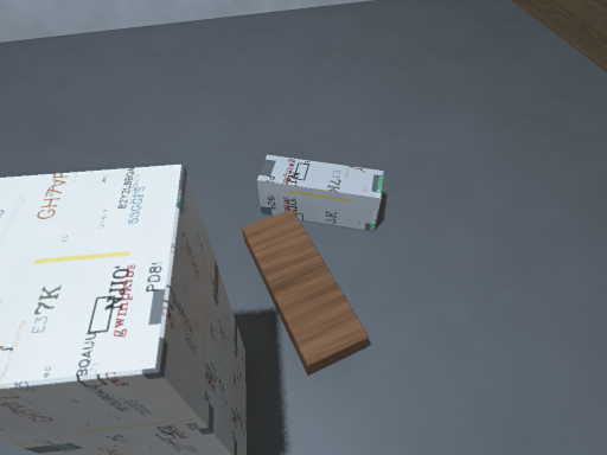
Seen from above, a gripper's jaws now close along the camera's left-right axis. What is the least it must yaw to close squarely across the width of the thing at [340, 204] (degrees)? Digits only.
78
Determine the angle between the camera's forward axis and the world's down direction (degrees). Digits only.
38
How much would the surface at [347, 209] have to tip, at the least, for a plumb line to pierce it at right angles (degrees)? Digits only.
90
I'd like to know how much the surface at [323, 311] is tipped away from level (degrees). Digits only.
0
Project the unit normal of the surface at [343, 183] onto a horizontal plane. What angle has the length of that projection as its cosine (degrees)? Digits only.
90
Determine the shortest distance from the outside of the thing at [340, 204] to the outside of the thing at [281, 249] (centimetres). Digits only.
0.5
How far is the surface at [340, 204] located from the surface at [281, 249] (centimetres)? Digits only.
5.9
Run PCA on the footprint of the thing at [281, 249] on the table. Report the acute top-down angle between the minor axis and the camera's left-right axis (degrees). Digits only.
25
